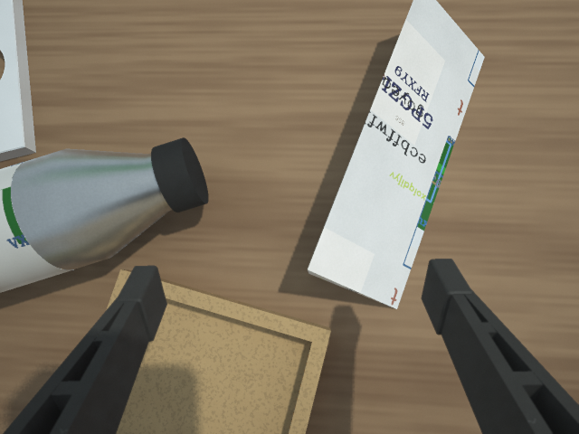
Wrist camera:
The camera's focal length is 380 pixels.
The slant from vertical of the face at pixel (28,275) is 13°.
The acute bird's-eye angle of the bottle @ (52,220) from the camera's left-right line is 17°.
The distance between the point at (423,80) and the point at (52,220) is 0.165 metres.
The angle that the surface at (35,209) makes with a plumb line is 78°.
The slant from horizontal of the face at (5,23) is 0°.
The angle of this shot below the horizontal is 78°.
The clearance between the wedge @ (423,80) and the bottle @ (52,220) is 0.052 metres.
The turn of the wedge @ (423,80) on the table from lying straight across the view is 68°.
